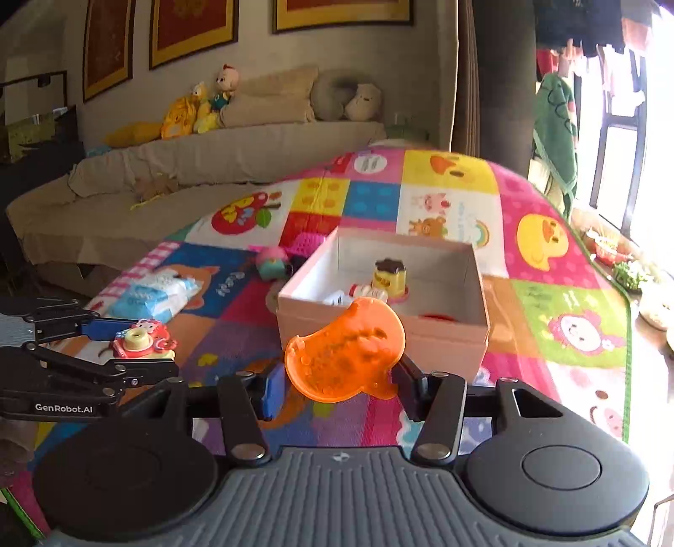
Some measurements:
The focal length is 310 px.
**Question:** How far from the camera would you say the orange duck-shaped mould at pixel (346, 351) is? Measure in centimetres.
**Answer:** 12.2

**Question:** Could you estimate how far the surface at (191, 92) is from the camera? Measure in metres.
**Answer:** 1.406

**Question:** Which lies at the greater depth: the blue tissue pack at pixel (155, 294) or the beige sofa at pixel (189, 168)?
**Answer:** beige sofa

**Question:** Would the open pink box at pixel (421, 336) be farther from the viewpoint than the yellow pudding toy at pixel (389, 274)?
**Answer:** No.

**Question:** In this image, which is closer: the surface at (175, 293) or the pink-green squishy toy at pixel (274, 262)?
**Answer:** surface at (175, 293)

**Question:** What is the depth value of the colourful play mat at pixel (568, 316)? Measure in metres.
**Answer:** 0.372

